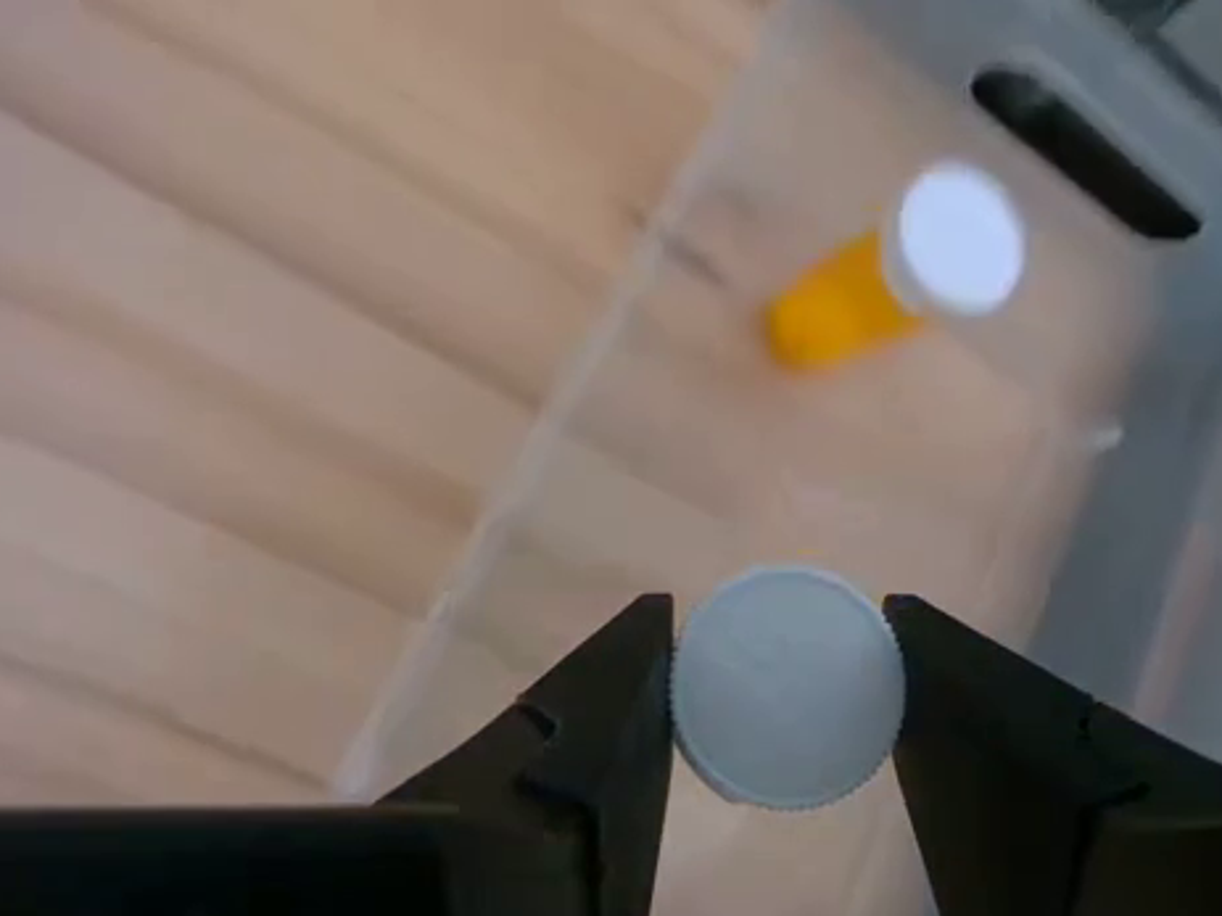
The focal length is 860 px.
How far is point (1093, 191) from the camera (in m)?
0.248
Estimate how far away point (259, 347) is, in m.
0.174
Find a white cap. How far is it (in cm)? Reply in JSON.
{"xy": [785, 663], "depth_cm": 9.0}
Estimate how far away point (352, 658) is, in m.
0.176
